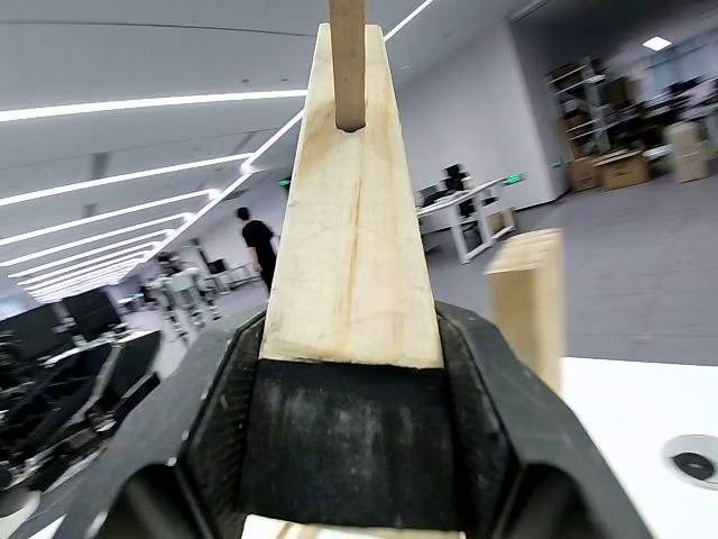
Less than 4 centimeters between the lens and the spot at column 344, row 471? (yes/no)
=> no
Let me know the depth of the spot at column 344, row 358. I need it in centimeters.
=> The spot at column 344, row 358 sits about 7.2 centimeters away.
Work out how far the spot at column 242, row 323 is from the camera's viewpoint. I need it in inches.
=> 3.0 inches from the camera.
